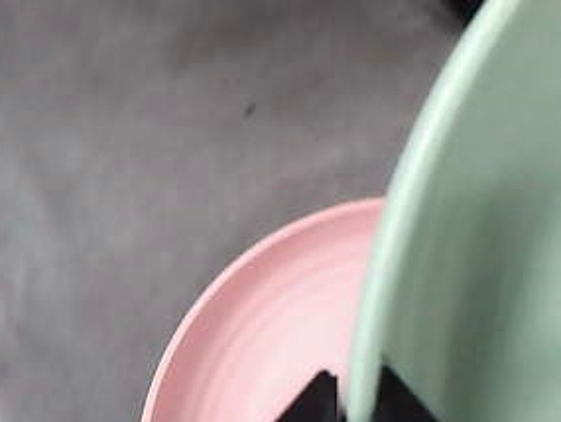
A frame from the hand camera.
I want to know how far point (x=453, y=377) is from the camera.
Point (x=453, y=377) sits about 14.2 cm away.
Tell me the distance between the camera and point (x=548, y=316).
15.1 cm from the camera.
distance from camera to point (x=447, y=18)?
Around 44.0 cm.
